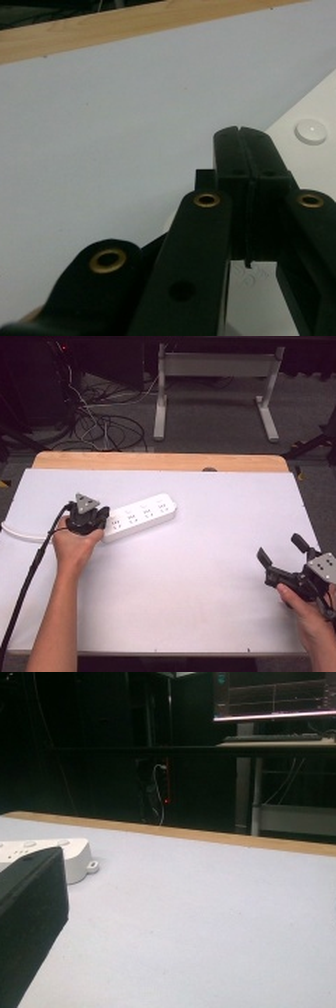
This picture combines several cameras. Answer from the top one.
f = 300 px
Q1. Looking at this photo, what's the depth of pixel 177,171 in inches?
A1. 6.7 inches

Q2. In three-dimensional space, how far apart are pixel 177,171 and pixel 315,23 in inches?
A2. 7.9 inches

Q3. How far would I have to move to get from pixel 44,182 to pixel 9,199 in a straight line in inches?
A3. 0.7 inches

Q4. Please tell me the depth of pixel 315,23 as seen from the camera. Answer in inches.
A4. 9.9 inches

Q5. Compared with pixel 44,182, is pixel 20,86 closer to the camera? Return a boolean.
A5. false

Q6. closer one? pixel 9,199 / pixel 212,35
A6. pixel 9,199

